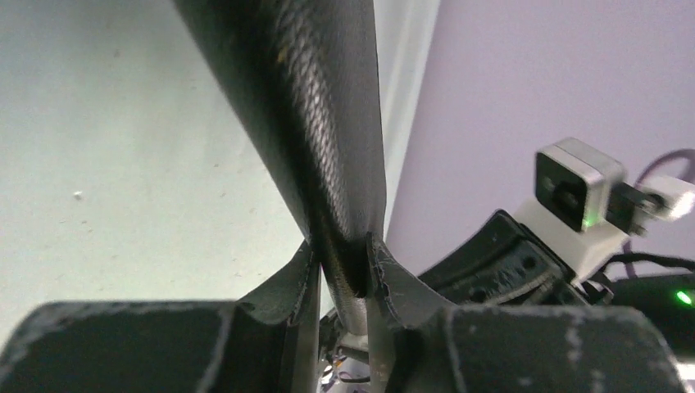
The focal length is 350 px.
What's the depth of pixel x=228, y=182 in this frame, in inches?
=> 8.3 inches or so.
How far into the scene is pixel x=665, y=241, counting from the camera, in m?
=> It's about 0.650 metres away.
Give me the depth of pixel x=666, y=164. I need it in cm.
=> Depth: 66.4 centimetres.
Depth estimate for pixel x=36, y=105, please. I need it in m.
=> Depth: 0.108 metres.
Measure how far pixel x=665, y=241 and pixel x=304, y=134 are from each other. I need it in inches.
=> Looks like 32.9 inches.
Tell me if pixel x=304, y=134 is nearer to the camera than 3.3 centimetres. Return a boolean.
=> False
